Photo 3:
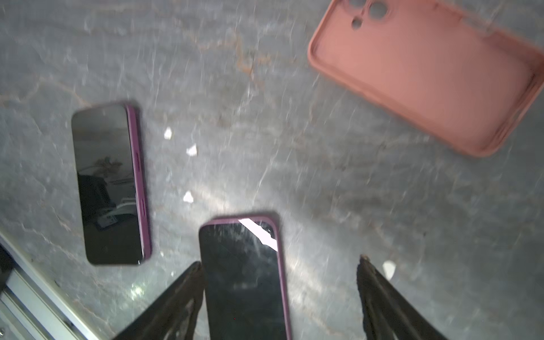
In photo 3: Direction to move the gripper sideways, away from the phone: right.
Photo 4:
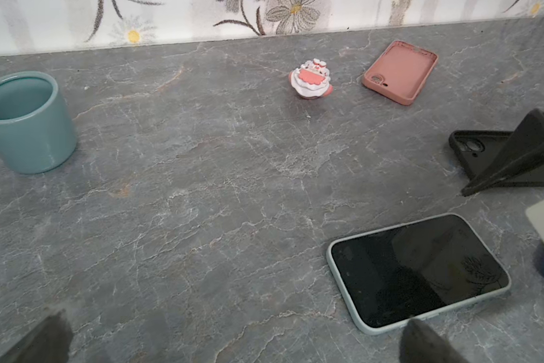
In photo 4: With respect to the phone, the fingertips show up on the left side of the frame.
